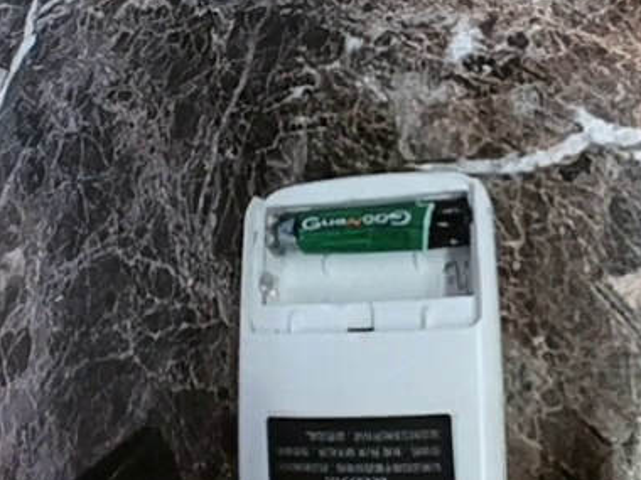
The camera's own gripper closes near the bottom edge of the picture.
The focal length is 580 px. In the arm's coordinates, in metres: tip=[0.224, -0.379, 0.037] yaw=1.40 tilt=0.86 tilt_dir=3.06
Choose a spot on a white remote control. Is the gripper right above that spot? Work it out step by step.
White remote control: pixel (373, 389)
Spot straight below the gripper: (419, 458)
Offset right in the image ≈ -0.008 m
Offset up in the image ≈ 0.014 m
Image right, in the arm's axes = (cos(yaw), sin(yaw)) = (cos(1.40), sin(1.40)) = (0.170, 0.985)
Image up, in the arm's axes = (-sin(yaw), cos(yaw)) = (-0.985, 0.170)
Move = offset right × image right + offset up × image up = -0.008 × (0.170, 0.985) + 0.014 × (-0.985, 0.170) = (-0.015, -0.005) m
Goal = tip + move = (0.224, -0.379) + (-0.015, -0.005) = (0.209, -0.384) m
Distance to move = √((-0.015)² + (-0.005)²) = 0.016 m
Lined up (within 0.02 m)? 0.016 < 0.02, so yes
